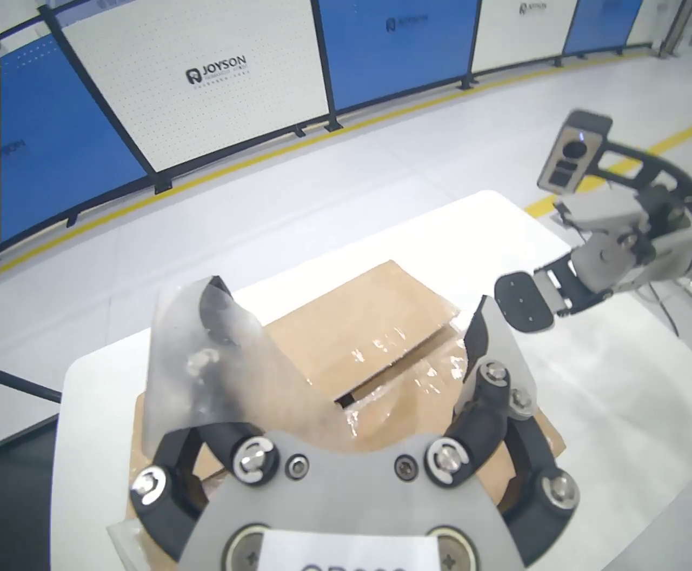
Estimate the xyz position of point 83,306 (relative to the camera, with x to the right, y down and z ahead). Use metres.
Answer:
(-1.505, 0.113, 1.353)

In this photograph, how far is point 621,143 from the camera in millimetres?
1746

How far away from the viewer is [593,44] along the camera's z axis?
103.93 inches

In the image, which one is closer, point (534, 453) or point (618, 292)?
point (534, 453)

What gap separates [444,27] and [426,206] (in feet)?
5.839

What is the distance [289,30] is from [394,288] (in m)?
2.252

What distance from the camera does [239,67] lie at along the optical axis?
1.675 metres

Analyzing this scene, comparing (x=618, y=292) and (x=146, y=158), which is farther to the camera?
(x=146, y=158)

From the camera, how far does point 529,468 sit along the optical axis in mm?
67

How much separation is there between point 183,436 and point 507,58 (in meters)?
3.687

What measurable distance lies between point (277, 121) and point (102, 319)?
5.962ft

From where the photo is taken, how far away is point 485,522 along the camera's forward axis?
48 millimetres

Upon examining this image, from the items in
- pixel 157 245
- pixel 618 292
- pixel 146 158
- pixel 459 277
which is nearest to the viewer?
pixel 618 292

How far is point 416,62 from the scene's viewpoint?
2139 millimetres

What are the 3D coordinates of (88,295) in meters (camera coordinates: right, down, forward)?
(-1.519, 0.054, 1.395)

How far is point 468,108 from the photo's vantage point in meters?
2.213

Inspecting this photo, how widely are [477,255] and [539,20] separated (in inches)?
136.53

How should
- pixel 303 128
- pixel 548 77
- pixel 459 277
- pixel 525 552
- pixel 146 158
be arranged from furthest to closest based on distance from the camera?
pixel 548 77, pixel 303 128, pixel 146 158, pixel 459 277, pixel 525 552

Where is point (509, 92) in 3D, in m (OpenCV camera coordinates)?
(1.504, -1.872, 2.361)

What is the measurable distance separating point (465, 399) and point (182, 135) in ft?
7.992

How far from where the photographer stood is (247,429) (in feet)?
0.218

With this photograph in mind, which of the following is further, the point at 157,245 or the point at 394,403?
the point at 157,245

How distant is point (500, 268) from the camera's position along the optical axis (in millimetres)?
472
